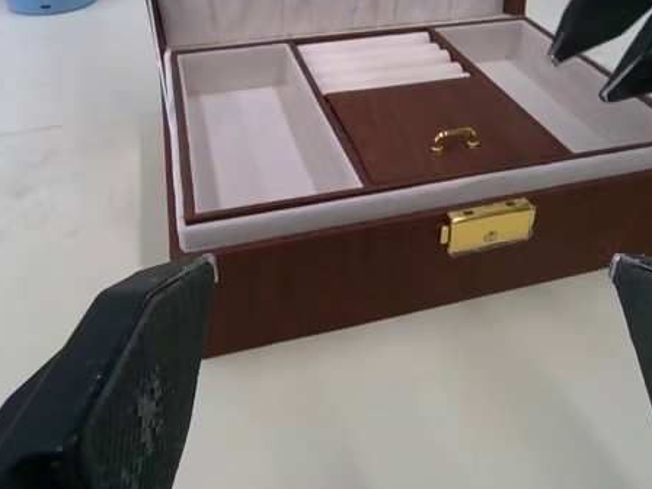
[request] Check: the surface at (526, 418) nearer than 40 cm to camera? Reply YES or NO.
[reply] YES
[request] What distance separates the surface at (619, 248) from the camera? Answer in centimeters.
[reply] 24.6 cm
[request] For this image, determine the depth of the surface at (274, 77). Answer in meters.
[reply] 0.347 m
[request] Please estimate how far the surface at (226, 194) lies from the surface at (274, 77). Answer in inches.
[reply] 4.4 in
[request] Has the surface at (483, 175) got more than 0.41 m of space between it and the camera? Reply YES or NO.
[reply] NO
